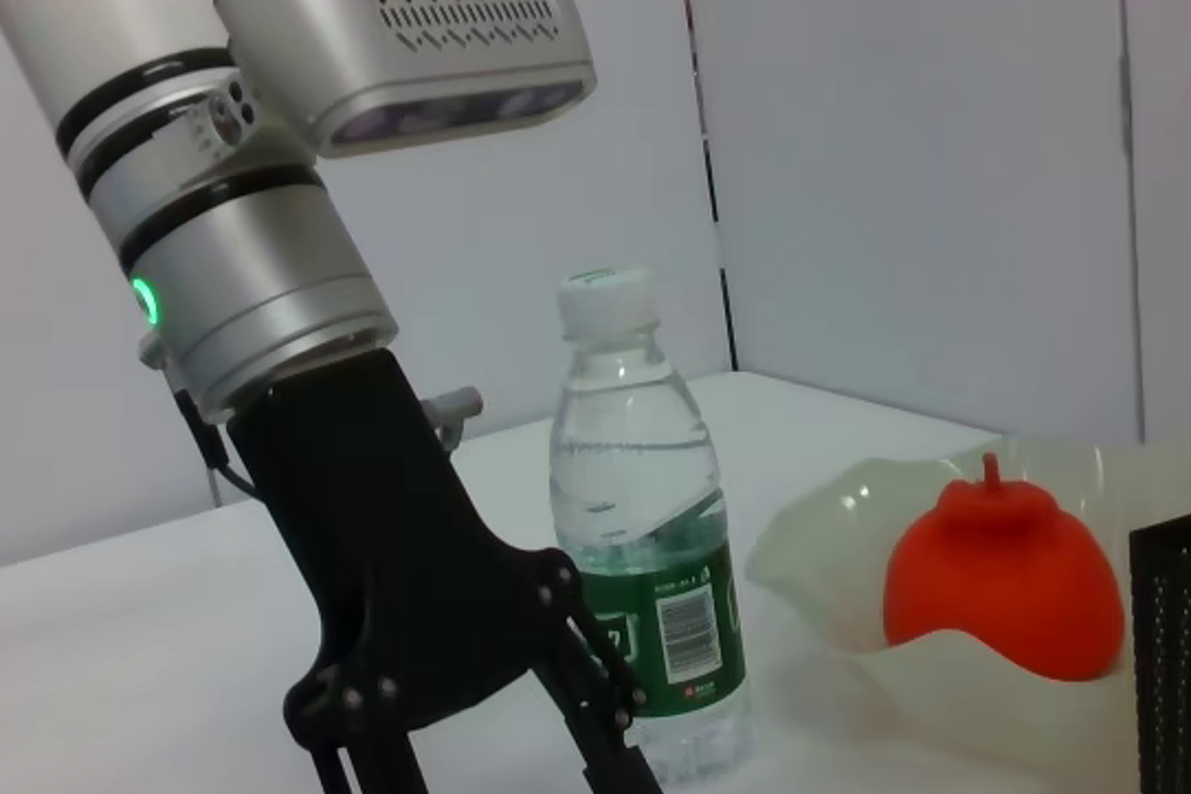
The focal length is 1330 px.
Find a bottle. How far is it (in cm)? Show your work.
Pixel: (642, 533)
Edges: (597, 273), (687, 785)
Size in pixels = sqrt((687 - 597)**2 + (785 - 273)**2) = 520 px
True size ~ 17.9 cm
Depth = focal length * true size / size in pixels = 1330 * 17.9 / 520 = 45.8 cm
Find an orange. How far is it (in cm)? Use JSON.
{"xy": [1005, 579], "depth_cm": 48.0}
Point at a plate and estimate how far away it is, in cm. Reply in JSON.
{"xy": [880, 566], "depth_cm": 55.5}
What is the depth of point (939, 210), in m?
0.79
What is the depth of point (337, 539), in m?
0.32
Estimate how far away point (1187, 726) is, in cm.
33.8
